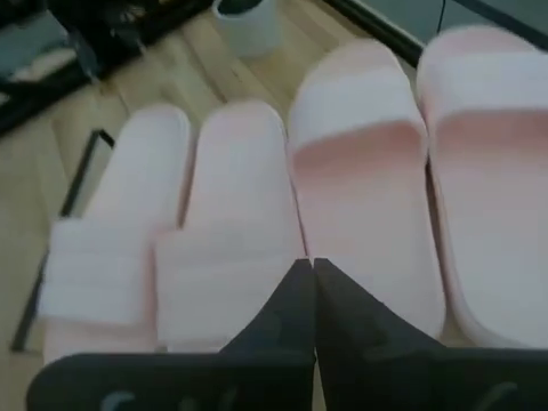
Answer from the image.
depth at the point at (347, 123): 9.4 in
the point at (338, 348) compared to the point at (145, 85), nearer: the point at (338, 348)
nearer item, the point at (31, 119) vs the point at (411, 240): the point at (411, 240)
